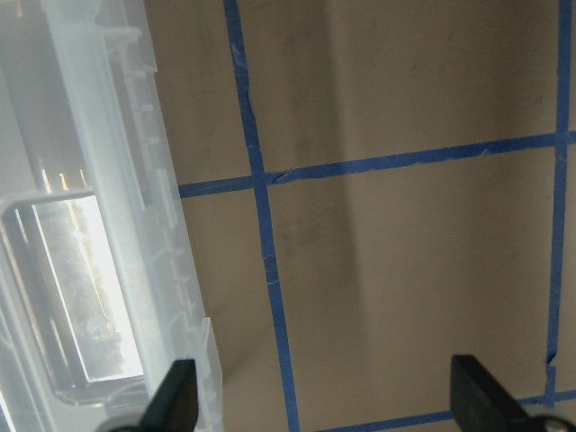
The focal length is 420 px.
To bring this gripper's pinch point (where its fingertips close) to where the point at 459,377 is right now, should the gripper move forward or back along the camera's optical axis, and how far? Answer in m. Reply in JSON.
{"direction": "back", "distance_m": 0.023}

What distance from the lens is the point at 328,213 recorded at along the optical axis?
0.330 metres

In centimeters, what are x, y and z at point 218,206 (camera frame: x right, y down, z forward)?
(-5.5, -0.7, 32.4)

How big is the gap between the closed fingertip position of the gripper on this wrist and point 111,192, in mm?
121

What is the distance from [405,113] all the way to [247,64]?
0.122 m

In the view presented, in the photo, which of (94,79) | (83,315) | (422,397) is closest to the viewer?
(94,79)

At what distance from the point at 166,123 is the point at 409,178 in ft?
0.618

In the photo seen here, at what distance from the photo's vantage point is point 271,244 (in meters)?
0.334

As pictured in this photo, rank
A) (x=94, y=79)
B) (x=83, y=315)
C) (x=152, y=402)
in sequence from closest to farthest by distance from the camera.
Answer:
(x=152, y=402)
(x=94, y=79)
(x=83, y=315)

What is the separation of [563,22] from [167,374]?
0.351m

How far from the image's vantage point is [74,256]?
319mm

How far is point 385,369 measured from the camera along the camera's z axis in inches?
14.55

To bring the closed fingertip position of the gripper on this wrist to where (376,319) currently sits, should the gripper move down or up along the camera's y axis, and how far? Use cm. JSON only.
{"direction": "down", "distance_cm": 3.0}

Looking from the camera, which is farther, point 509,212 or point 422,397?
point 422,397

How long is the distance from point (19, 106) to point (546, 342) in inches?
18.37

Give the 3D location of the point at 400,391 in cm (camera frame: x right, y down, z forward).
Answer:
(9.9, 15.8, 37.7)

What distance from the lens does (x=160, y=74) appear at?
297mm

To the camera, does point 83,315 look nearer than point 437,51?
No

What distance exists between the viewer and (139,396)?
351 millimetres

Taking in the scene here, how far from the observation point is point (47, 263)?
0.319m

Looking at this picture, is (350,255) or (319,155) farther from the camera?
(350,255)

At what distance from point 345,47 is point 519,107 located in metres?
0.142

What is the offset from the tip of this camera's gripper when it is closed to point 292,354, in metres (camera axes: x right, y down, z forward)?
(-0.010, 0.061, 0.200)

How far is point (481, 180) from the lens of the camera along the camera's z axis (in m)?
0.330

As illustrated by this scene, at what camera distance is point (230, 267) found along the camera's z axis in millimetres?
337

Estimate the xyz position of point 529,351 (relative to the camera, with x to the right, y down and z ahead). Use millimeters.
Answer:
(215, 121, 374)

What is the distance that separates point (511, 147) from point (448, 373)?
0.665ft
